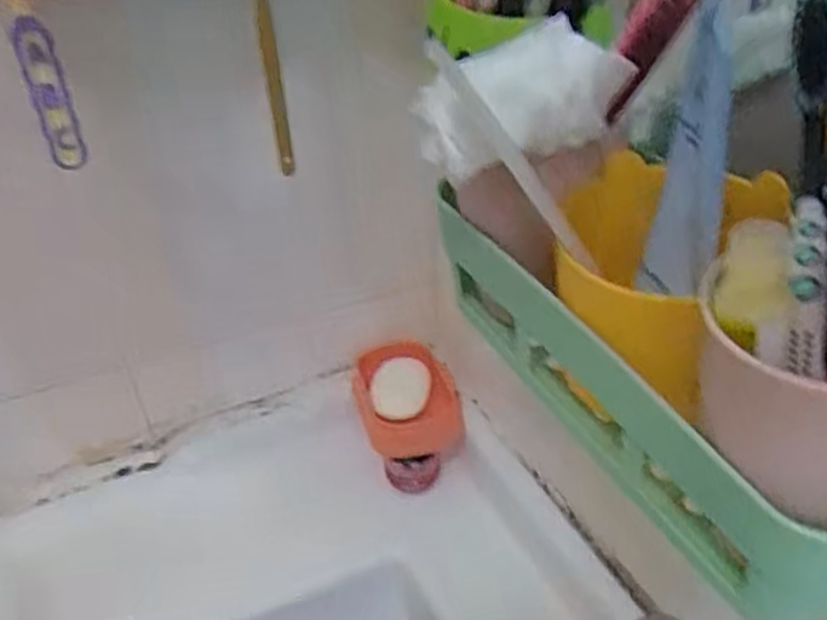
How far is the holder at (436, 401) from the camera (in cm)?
72.2
